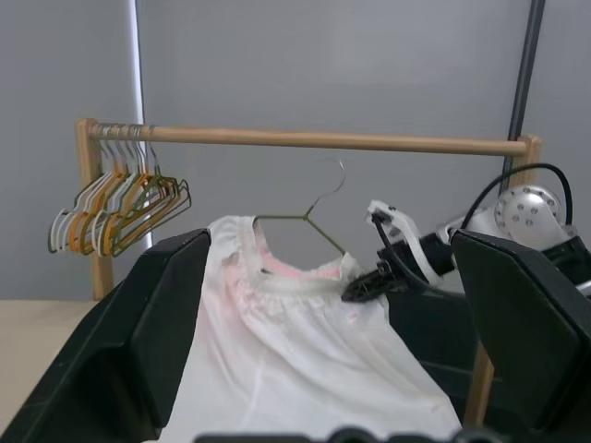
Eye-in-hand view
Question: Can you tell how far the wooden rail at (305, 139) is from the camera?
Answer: ~61.3 cm

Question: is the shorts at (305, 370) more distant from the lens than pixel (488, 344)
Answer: yes

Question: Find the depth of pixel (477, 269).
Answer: ~9.2 cm

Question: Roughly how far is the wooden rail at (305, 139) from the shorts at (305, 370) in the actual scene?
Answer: ~36.4 cm

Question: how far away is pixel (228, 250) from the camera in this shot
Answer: ~54.1 cm

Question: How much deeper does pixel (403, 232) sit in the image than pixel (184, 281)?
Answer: ~34.3 cm

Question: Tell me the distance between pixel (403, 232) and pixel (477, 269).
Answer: ~34.2 cm

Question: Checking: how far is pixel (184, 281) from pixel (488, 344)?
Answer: ~7.3 cm

